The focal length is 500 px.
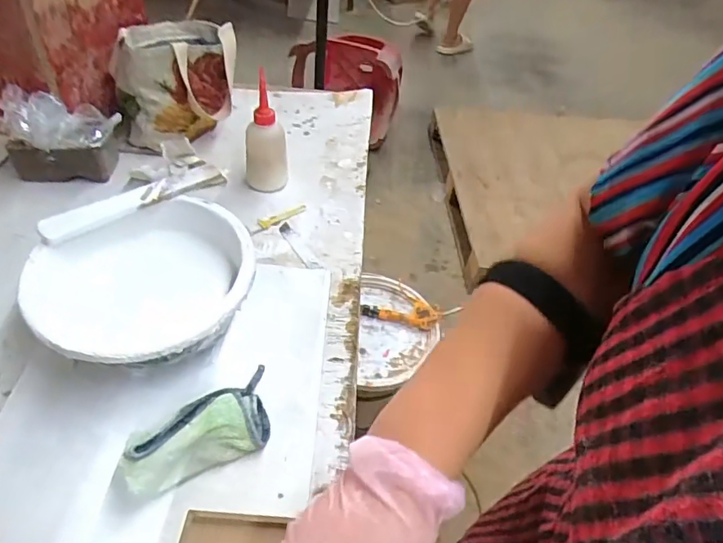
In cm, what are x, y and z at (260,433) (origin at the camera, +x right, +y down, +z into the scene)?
(-9.4, 15.1, 46.5)

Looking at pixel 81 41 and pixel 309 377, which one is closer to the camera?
pixel 309 377

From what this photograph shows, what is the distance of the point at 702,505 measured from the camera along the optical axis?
154 millimetres

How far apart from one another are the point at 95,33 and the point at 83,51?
3.9 centimetres

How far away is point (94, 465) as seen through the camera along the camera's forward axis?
0.455m

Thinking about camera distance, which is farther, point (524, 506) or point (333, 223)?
point (333, 223)

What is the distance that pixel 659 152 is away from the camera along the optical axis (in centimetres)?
23.7

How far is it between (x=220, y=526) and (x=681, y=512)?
27.8cm

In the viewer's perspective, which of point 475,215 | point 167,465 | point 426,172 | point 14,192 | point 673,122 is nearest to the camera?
point 673,122

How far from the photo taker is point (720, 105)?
0.205 m

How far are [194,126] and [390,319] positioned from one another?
555 mm

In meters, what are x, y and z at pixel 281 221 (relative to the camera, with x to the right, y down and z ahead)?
(-0.114, -0.072, 0.712)

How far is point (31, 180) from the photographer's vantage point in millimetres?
719

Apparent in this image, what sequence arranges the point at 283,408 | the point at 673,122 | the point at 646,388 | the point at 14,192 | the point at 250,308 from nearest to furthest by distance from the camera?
the point at 646,388, the point at 673,122, the point at 283,408, the point at 250,308, the point at 14,192

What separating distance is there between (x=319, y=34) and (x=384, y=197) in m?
0.693

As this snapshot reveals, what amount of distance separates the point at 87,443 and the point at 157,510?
102 mm

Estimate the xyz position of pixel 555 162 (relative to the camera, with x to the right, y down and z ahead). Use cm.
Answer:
(73.2, -41.2, 189.2)

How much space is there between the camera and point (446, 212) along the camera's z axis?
73.13 inches

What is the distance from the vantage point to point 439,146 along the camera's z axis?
6.495ft

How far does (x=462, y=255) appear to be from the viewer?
1.639 metres

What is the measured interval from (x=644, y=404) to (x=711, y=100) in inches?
5.06

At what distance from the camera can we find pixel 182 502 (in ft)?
1.416

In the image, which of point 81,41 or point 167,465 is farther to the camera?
point 81,41
